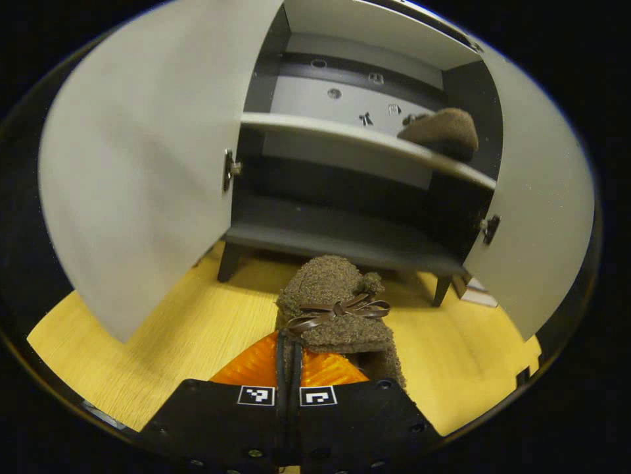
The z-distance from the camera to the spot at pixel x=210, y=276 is 33.9cm.
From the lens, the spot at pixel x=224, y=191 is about 24.9cm away.
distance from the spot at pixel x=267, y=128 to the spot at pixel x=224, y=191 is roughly 12.6cm
